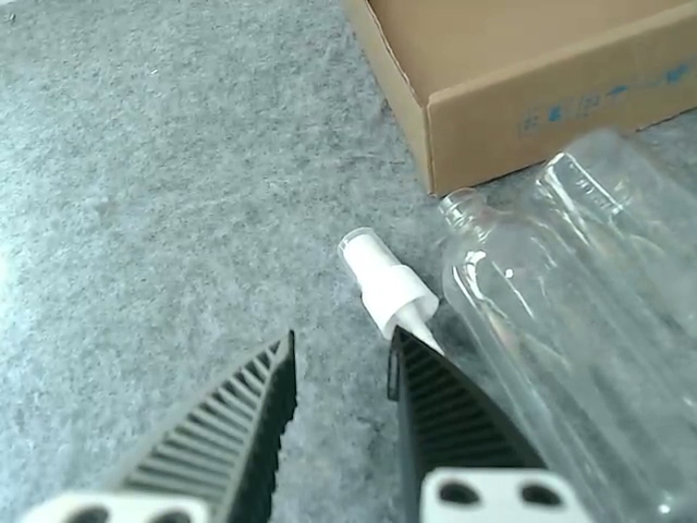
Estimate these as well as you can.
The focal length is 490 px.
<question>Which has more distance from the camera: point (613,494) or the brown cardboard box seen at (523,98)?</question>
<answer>The brown cardboard box seen at (523,98) is deeper.</answer>
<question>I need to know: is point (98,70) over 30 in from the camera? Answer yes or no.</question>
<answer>no</answer>
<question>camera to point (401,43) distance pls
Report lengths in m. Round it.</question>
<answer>Close to 0.26 m.</answer>
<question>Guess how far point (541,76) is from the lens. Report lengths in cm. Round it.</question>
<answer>Roughly 16 cm.</answer>
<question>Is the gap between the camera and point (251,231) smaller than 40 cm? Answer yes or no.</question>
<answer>yes</answer>
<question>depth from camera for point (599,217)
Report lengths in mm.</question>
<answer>It's 166 mm away.</answer>
